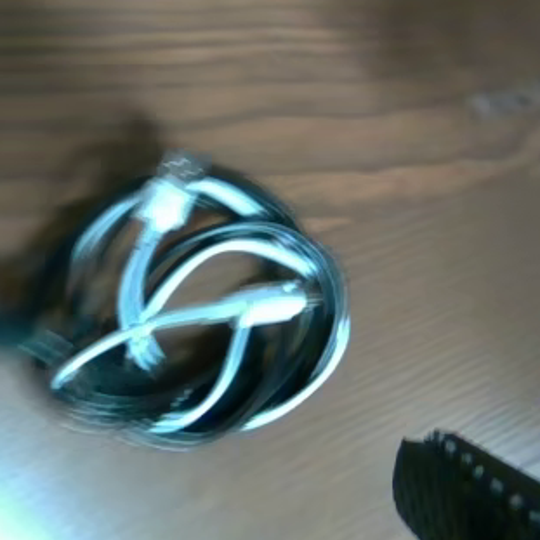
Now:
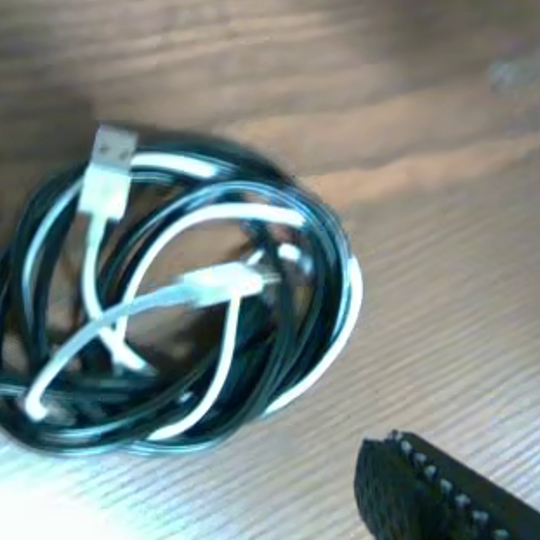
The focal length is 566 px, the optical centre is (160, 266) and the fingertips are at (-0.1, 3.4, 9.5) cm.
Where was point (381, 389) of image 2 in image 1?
[353, 366]
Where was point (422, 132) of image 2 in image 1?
[412, 147]
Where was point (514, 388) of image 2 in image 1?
[460, 375]
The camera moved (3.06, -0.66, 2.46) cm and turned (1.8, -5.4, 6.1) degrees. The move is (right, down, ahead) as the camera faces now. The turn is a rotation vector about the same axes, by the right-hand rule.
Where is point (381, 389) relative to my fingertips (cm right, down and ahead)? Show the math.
In image 1: (353, 366)
Lens distortion: small
With the camera's turn undone = (353, 366) rotated by (-1.8, 5.4, -6.1) degrees = (427, 364)
Shift in x = 427 - 381 = 46 px
Pixels from centre = 427 - 160 = 267 px
Depth = (focal length · move right - pixels from centre · move ahead) / shift = (566 · 3.06 - 267 · 2.46) / 46 = (1731.96 - 656.82) / 46 = 1075.14 / 46 = 23.4 cm
Right of the camera = (x - centre x) · depth / focal length = (381 - 160) · 23.4 / 566 = 9.1 cm
Down from the camera = (y - centre y) · depth / focal length = (389 - 266) · 23.4 / 566 = 5.1 cm
From the fingertips = (right, down, depth) - fingertips = (9.1, 5.1, 23.4) - (-0.1, 3.4, 9.5) = (9.2, 1.7, 13.9) cm
Between the fingers? no
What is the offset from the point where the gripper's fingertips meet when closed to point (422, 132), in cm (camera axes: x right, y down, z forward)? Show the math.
In image 1: (412, 147)
Lens distortion: small
With the camera's turn undone = (412, 147) rotated by (-1.8, 5.4, -6.1) degrees = (463, 130)
Shift in x = 463 - 422 = 41 px
Pixels from centre = 463 - 160 = 303 px
Depth = (focal length · move right - pixels from centre · move ahead) / shift = (566 · 3.06 - 303 · 2.46) / 41 = (1731.96 - 745.38) / 41 = 986.58 / 41 = 24.1 cm
Right of the camera = (x - centre x) · depth / focal length = (422 - 160) · 24.1 / 566 = 11.2 cm
Down from the camera = (y - centre y) · depth / focal length = (132 - 266) · 24.1 / 566 = -5.7 cm
From the fingertips = (right, down, depth) - fingertips = (11.2, -5.7, 24.1) - (-0.1, 3.4, 9.5) = (11.3, -9.1, 14.6) cm
Between the fingers? no
